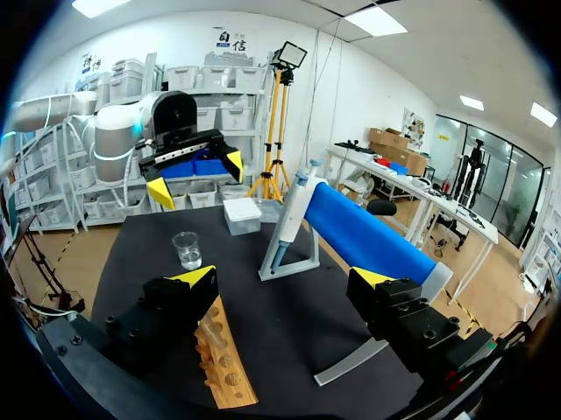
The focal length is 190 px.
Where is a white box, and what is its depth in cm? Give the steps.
Location: (242, 214)
Opposite edges: (225, 218), (260, 213)
Size in the image = √((260 − 225)² + (218 − 213)²) = 35 px
Physical size ≈ 11.4 cm
Distance from the camera = focal length × physical size ÷ size in the image = 190 × 11.4 ÷ 35 = 61.9 cm
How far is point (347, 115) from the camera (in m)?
2.65
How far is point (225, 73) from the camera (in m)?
1.35
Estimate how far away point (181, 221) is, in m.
0.60
